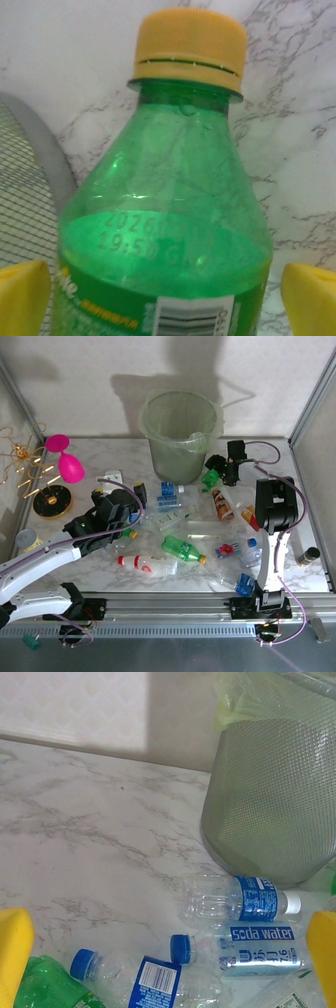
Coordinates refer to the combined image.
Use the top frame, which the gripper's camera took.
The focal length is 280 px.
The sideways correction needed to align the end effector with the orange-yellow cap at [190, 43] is 6 mm to the right.
